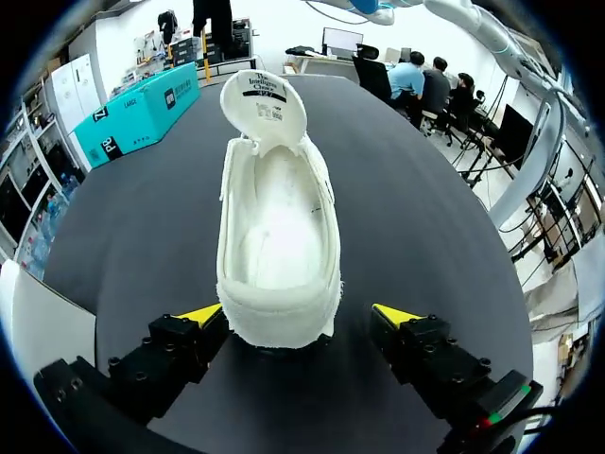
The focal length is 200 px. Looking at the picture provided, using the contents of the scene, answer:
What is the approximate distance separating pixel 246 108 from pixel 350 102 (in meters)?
0.528

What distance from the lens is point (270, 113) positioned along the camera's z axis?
0.130m

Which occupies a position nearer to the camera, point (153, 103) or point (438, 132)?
point (153, 103)

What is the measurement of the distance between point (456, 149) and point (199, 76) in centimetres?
409.8

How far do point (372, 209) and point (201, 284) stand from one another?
22.4cm

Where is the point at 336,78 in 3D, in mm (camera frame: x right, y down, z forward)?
(174, -763, 765)

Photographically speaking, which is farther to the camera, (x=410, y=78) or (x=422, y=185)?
(x=410, y=78)

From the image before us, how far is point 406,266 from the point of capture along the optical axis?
20.6 cm

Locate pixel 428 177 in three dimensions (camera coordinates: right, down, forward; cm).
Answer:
(24.0, -10.2, 31.0)

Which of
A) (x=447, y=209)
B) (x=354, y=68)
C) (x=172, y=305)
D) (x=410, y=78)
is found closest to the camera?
(x=172, y=305)

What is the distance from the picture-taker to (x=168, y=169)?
28.9cm

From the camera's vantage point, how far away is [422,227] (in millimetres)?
240

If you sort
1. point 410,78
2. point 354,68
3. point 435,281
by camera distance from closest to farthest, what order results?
point 435,281 → point 410,78 → point 354,68

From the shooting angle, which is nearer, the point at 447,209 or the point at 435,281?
the point at 435,281

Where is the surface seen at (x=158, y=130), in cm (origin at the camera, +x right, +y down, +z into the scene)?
(-34.0, -24.3, 33.9)

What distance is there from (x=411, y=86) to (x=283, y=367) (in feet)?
8.623

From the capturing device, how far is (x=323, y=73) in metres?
2.044

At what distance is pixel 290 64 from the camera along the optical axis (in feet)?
7.027

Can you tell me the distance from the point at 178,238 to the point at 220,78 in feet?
10.846

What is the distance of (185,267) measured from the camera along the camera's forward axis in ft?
0.627

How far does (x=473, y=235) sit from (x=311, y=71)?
108.48 inches

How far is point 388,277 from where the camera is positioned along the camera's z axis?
0.649 feet

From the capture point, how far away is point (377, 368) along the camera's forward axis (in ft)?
0.472
